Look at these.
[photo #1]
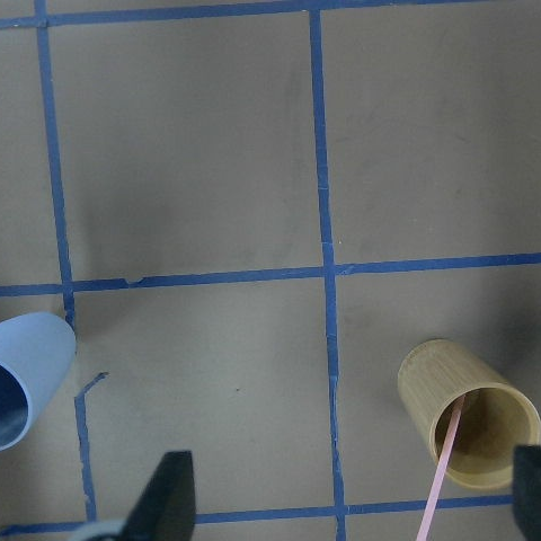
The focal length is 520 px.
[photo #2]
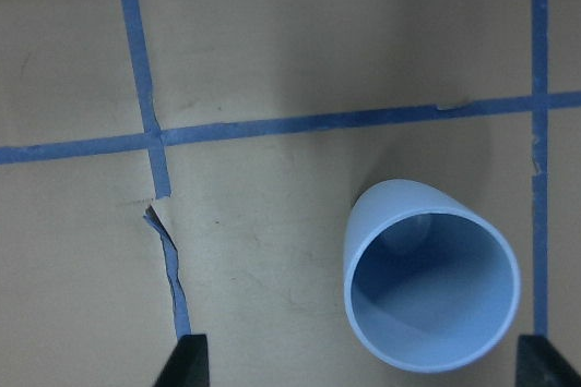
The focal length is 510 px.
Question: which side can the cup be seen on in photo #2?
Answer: Right

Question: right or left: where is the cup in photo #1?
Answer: Left

